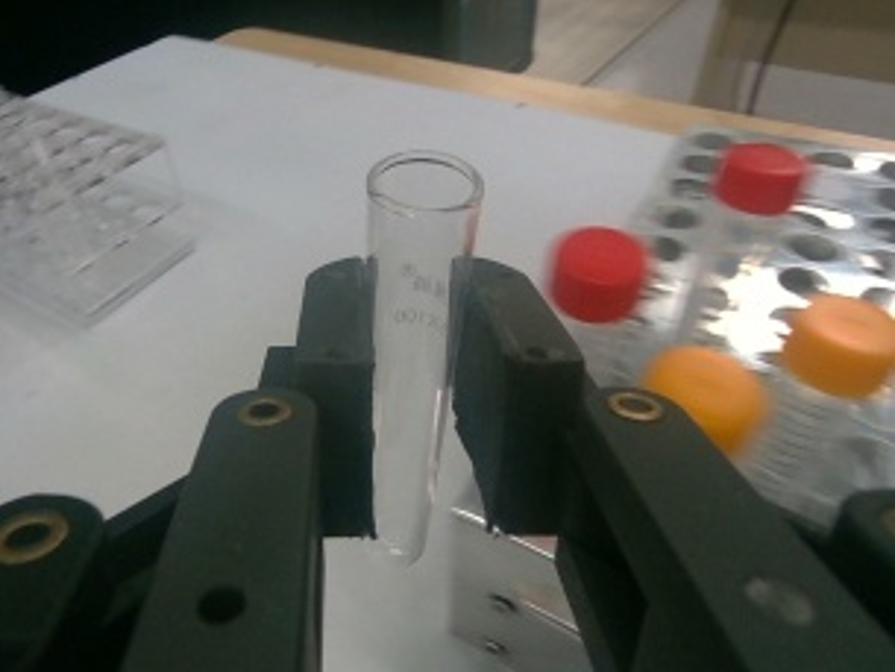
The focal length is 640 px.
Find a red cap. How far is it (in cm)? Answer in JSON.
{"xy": [603, 253], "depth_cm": 13.4}
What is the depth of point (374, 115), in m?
0.50
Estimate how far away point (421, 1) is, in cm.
152.0
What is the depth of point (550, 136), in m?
0.45
